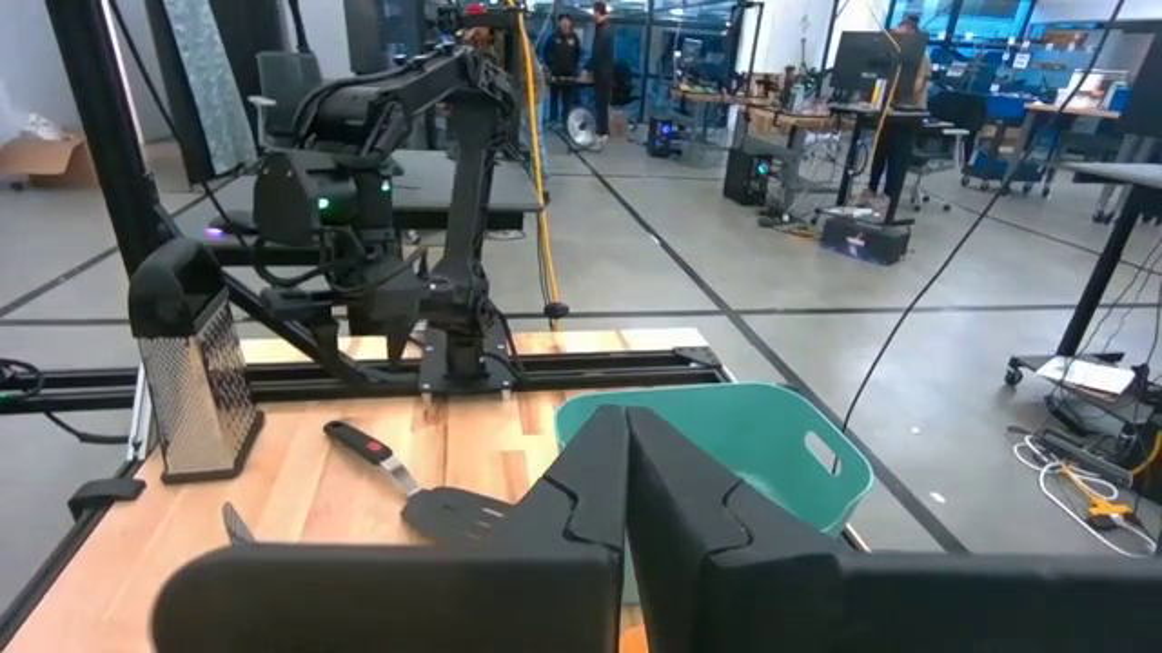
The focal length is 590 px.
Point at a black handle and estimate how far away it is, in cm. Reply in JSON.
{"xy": [340, 432], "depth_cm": 69.3}
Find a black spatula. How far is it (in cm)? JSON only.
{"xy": [449, 514], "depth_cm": 58.3}
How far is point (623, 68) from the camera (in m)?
6.405
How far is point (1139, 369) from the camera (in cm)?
240.2
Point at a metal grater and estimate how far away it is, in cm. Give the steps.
Pixel: (207, 416)
Edge pixels: (171, 241), (218, 478)
Apparent size = √((218 − 171)² + (478 − 241)²) = 242 px
Physical size ≈ 25.7 cm
Distance = focal length × physical size ÷ apparent size = 590 × 25.7 ÷ 242 = 62.7 cm
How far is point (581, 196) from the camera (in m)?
5.303
